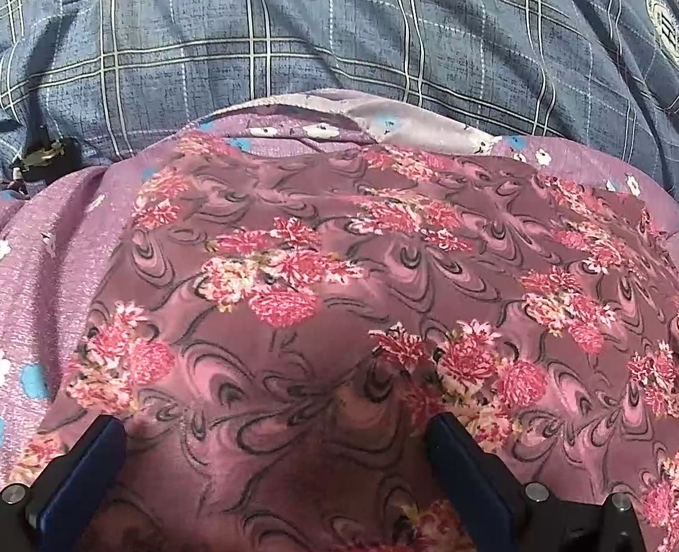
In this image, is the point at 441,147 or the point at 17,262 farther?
the point at 441,147

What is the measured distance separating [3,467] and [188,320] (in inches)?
4.26

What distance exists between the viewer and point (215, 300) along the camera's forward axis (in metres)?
0.14

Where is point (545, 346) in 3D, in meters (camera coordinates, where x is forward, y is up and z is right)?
(0.134, -0.027, 0.091)

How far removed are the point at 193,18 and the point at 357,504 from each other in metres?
0.35

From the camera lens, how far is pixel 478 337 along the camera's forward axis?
0.13 meters

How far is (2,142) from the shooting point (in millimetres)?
230

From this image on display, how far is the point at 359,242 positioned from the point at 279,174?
82 millimetres

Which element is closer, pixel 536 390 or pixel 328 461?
pixel 328 461

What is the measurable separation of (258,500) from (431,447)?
55mm

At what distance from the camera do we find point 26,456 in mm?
75

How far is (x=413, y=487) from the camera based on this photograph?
0.291ft

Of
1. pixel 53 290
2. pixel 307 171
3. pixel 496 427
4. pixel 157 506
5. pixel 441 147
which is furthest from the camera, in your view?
pixel 441 147

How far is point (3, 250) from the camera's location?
0.17 metres

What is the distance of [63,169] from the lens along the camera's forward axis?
263mm

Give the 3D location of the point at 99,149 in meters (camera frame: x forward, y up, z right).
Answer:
(0.280, 0.136, -0.231)

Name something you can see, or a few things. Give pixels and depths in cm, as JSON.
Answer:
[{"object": "bulky blue plaid quilt", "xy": [292, 34], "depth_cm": 25.5}]

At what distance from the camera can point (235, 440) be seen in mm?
101
